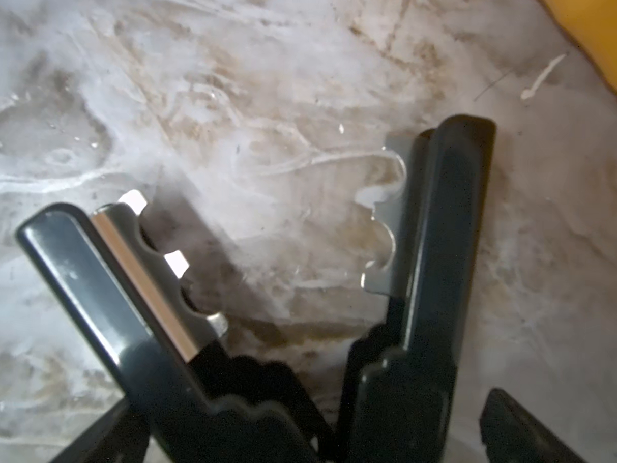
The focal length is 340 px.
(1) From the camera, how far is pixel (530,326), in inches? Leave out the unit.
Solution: 4.4
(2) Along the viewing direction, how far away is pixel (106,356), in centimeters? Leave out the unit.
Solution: 8.3
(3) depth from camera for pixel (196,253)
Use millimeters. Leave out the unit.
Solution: 109
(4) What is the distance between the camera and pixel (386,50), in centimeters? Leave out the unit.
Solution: 10.3
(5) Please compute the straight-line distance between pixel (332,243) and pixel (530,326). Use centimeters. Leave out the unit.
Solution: 7.0
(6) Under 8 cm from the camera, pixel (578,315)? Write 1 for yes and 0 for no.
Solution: 0
